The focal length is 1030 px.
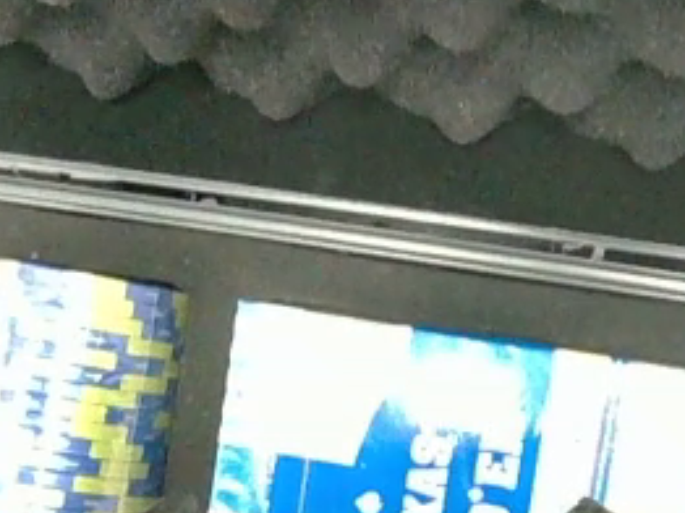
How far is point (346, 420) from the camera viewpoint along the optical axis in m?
0.181

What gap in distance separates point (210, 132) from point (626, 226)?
0.076m

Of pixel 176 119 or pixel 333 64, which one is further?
pixel 176 119

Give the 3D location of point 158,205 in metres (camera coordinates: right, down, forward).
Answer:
(-0.035, -0.009, 0.199)

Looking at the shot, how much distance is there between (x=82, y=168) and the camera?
0.647ft

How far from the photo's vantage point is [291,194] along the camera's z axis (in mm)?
189

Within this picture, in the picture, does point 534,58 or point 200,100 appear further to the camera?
point 200,100

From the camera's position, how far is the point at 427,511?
0.581 ft

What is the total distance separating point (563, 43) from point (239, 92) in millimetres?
60

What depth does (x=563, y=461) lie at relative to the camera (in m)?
0.173

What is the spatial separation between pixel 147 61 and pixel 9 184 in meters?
0.040

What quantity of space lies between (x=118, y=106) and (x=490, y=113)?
6.9 cm

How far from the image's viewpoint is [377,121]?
18.7 centimetres

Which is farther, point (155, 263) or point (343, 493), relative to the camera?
point (155, 263)

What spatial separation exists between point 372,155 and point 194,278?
0.138 ft

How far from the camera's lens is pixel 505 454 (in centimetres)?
17.5

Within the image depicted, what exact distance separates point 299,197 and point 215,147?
1.8 centimetres

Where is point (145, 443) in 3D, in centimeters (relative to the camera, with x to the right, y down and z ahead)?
(-3.7, 3.5, 19.1)

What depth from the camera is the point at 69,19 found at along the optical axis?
0.186 meters

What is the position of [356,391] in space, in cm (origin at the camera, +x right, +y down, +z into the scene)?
(0.3, 2.4, 18.1)

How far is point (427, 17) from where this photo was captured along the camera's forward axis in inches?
6.17
